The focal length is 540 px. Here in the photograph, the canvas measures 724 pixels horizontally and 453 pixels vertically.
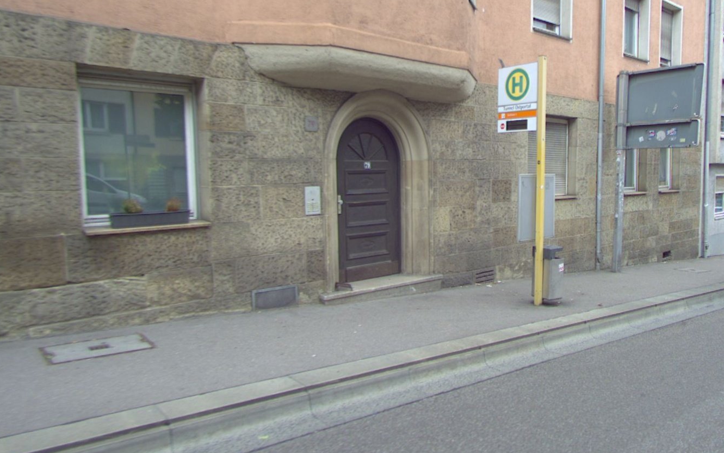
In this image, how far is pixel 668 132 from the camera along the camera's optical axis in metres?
10.0

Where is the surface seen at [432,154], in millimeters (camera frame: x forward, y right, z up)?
(7943, 1050, 1031)

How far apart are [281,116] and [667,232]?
1091 centimetres

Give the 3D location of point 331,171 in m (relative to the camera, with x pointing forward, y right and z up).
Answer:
(7.00, -0.37, 0.68)

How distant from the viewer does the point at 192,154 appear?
631 cm

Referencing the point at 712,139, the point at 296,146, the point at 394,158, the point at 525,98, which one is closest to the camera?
the point at 296,146

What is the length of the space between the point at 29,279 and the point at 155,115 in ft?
6.54

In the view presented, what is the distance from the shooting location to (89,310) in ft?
18.1

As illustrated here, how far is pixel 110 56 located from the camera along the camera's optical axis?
5.48 m

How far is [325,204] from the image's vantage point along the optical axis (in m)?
6.99

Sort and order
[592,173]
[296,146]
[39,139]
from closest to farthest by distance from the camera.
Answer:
1. [39,139]
2. [296,146]
3. [592,173]

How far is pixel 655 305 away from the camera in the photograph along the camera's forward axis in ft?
24.9

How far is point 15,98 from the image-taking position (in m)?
5.08

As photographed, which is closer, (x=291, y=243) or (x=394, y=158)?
(x=291, y=243)

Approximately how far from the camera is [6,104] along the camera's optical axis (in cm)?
502

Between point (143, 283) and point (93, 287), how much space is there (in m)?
0.44

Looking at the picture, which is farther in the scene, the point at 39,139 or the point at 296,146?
the point at 296,146

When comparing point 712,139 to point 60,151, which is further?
point 712,139

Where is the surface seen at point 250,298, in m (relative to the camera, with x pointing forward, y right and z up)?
(6.45, -1.27, -0.80)

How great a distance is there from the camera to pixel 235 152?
627 cm

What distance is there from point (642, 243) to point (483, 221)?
18.8 feet

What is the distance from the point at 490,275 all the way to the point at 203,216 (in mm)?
4833

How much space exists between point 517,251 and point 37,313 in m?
7.04
